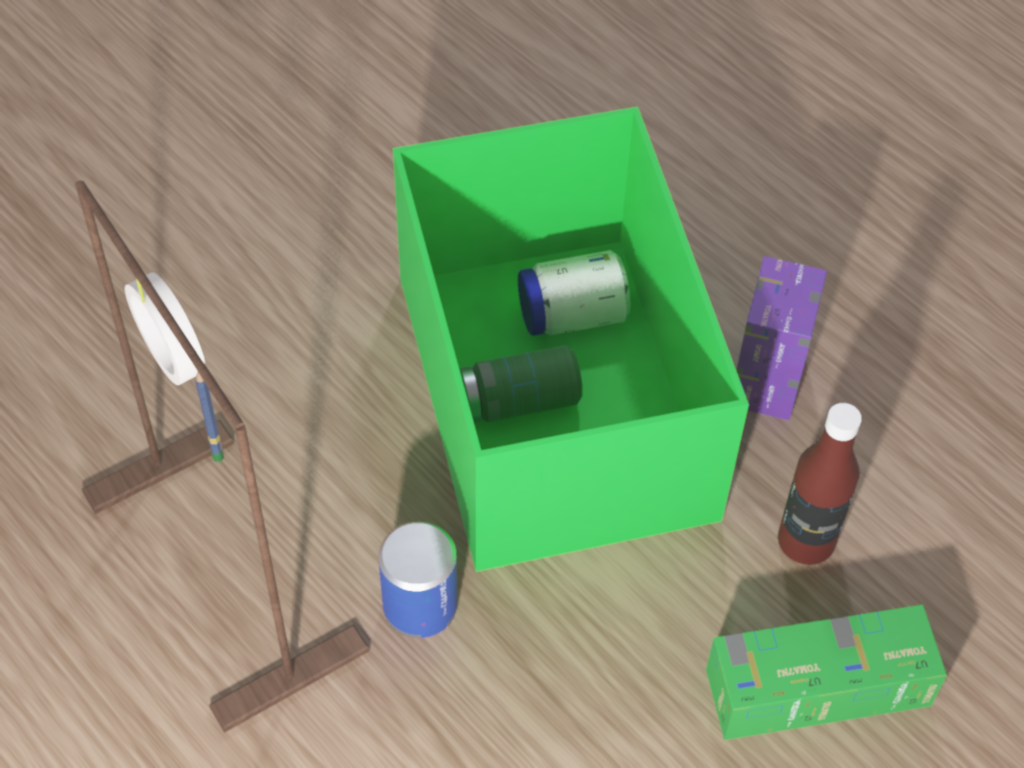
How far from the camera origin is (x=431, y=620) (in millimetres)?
1765

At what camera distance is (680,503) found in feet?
5.981

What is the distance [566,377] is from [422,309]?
167 mm

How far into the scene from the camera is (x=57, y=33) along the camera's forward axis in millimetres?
2245

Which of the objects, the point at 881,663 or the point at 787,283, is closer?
the point at 881,663

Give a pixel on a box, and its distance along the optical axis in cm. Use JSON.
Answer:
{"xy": [824, 671], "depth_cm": 170.5}

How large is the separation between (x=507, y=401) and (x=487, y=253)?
21.7cm

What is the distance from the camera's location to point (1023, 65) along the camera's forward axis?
7.355 ft

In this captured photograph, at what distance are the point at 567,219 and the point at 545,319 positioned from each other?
0.440 feet

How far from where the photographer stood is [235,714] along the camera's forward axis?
1736mm

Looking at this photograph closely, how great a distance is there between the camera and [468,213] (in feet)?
6.452

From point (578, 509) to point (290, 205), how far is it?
0.557 m

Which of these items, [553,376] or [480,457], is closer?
[480,457]

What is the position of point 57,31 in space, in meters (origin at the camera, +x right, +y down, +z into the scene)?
(-0.561, -0.435, 2.247)

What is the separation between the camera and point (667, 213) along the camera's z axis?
6.014 ft

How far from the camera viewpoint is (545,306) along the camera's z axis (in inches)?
76.48

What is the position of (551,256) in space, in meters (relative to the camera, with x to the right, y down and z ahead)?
(0.045, -0.144, 2.060)
